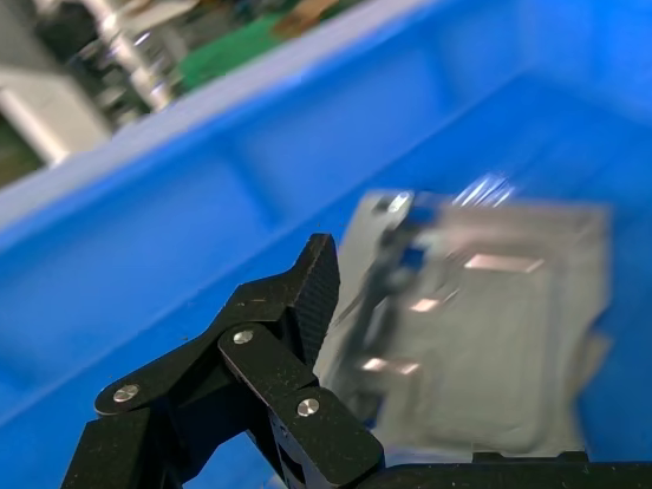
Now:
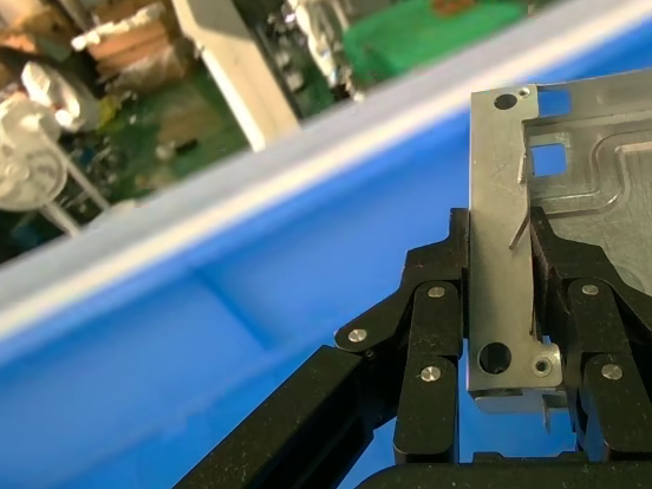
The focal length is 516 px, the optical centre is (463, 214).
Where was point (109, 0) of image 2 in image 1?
out of view
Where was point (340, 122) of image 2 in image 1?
[117, 144]
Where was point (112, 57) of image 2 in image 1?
out of view
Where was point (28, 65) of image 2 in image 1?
out of view
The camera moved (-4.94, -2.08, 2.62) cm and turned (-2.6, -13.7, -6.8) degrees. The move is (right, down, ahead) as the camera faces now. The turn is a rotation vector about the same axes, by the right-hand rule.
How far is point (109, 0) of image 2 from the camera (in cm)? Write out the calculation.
In image 1: out of view, so can't triangulate
Depth ≈ 437.2 cm
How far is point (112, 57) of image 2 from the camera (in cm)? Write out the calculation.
In image 1: out of view, so can't triangulate
Depth ≈ 437.0 cm
